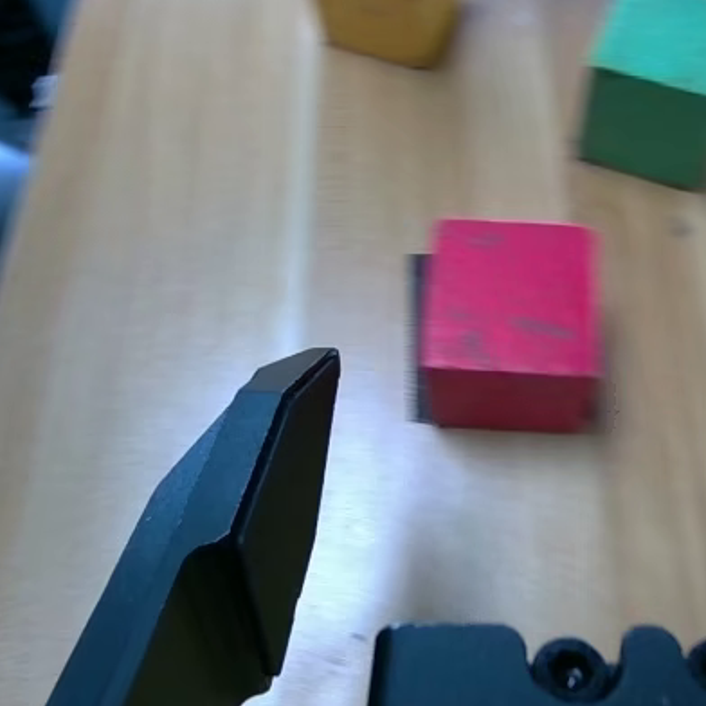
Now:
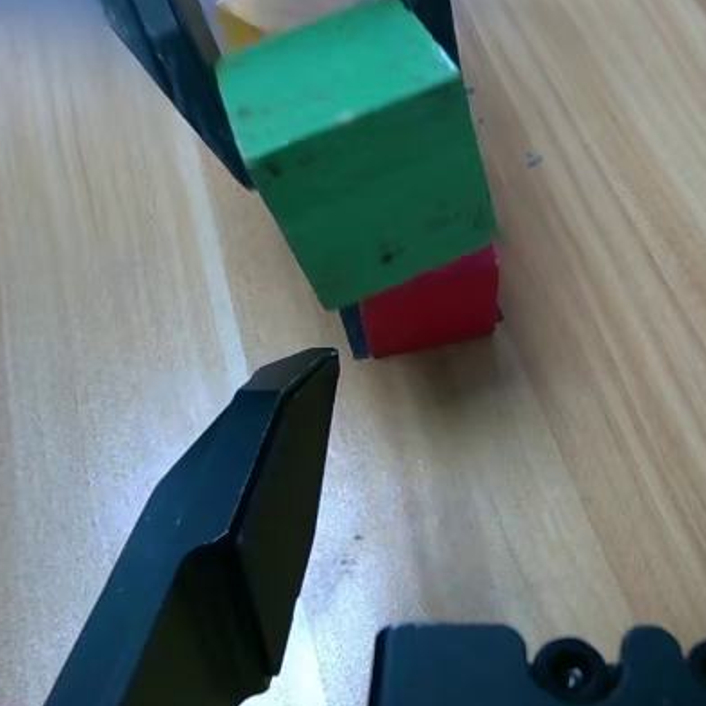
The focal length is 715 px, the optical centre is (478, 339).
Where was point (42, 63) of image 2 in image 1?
[186, 8]
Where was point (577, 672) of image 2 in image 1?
on the gripper
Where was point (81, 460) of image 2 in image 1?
[102, 458]
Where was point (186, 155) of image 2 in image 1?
[299, 139]
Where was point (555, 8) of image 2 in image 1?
out of view
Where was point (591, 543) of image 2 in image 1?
out of view
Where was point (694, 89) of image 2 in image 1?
out of view
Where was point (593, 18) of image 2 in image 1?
out of view
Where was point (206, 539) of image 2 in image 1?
on the gripper
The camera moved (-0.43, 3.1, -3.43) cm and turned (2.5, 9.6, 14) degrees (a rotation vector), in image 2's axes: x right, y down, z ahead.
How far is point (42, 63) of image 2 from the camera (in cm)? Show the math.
Match in image 1: (186, 8)
Lens distortion: small
Without the rotation = (186, 8) rotated by (-2.5, -9.6, -14) degrees = (-34, 116)
Disparity in x = -34 - 42 = -76 px
Pixels from centre = -34 - 478 = -512 px
Depth = (focal length * move right - pixels from centre * move ahead) / disparity = (715 * (-0.43) - (-512) * (-3.43)) / (-76) = (-307.45 - 1756.16) / (-76) = -2063.61 / (-76) = 27.2 cm
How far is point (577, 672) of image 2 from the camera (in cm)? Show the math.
Match in image 1: it moves with the camera, so can't triangulate
Estimated depth: about 6.2 cm
